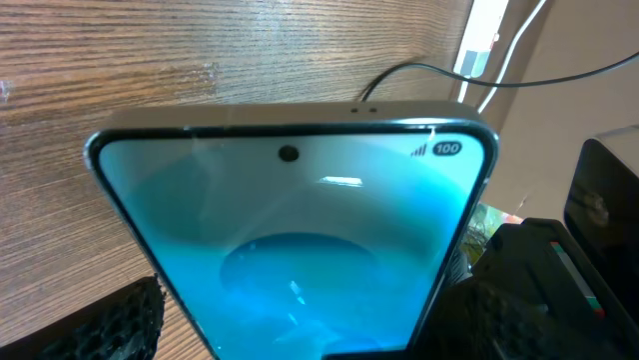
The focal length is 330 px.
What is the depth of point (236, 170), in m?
0.06
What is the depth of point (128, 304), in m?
0.08
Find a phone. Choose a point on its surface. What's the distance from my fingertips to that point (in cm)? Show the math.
Where the fingertips would meet: pixel (316, 295), depth ≈ 9.5 cm
Phone: pixel (294, 205), depth ≈ 6.7 cm
Ahead = object depth − fingertip depth = 6.7 − 9.5 = -2.8 cm
Right of the fingertips ≈ -0.4 cm
Down from the fingertips ≈ -2.9 cm
Distance = √(ahead² + right² + down²) = √((-2.8)² + (-0.4)² + (-2.9)²) = 4.1 cm
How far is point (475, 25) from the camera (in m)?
0.38
